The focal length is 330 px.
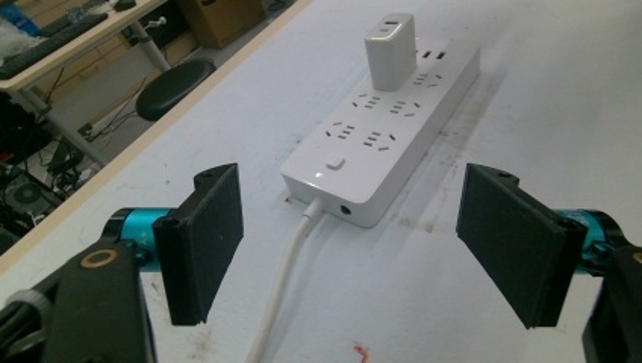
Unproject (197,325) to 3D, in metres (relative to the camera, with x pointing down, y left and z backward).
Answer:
(0.100, 0.086, -0.227)

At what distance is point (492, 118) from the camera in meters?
0.28

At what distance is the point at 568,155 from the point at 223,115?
1.172ft

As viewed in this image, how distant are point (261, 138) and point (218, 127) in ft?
0.24

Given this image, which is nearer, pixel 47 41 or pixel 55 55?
pixel 55 55

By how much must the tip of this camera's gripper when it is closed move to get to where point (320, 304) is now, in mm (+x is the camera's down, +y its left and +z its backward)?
(72, 10, -99)

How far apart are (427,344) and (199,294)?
5.89 inches

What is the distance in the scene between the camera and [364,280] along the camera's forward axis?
21.5cm

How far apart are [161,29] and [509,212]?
2742mm

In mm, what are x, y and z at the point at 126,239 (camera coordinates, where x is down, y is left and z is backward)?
(14, 47, -80)

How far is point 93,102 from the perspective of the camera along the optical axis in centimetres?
156.1

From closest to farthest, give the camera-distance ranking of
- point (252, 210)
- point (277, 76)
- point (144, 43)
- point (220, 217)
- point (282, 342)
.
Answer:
point (220, 217) < point (282, 342) < point (252, 210) < point (277, 76) < point (144, 43)

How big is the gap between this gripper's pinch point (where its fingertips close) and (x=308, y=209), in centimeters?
13.4

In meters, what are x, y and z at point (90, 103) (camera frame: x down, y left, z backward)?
(-0.372, 1.100, -1.551)

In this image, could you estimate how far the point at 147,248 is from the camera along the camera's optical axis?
79 millimetres

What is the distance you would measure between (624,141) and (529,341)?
0.17 meters

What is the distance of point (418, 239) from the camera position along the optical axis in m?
0.22

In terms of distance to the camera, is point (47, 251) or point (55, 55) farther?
point (55, 55)

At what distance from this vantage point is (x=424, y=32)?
0.41m

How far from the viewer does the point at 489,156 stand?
0.830ft

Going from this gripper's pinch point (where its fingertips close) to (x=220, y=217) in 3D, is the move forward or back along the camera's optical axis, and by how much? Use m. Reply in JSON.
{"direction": "back", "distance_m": 0.023}

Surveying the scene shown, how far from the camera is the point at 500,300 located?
184 mm

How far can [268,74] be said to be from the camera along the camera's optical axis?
45.3cm

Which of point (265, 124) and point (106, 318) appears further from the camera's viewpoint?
point (265, 124)

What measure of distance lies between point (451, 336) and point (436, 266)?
0.138 feet

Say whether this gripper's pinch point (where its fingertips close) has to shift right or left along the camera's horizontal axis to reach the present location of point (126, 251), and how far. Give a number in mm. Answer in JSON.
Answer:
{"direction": "left", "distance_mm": 50}

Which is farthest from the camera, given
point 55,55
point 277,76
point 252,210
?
point 55,55
